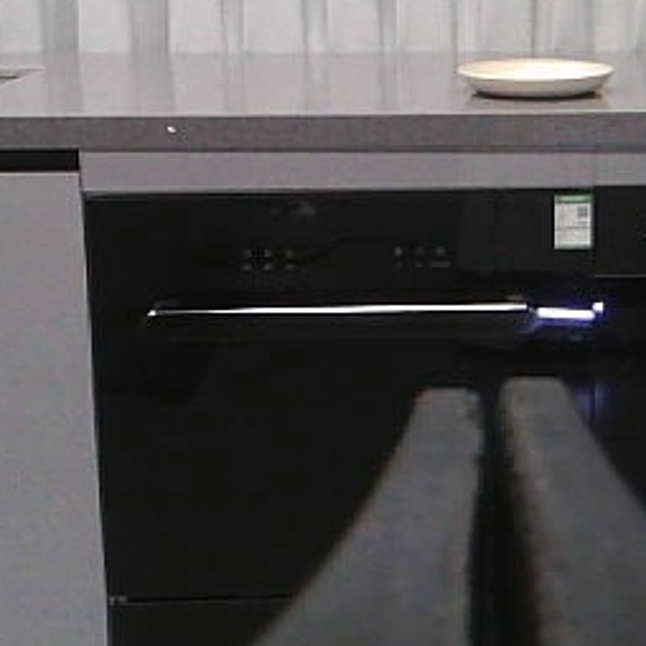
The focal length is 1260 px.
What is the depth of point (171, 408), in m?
1.49
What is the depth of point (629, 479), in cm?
153.2
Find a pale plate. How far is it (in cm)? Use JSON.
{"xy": [509, 77], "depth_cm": 164.3}
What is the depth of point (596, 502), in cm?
9.3
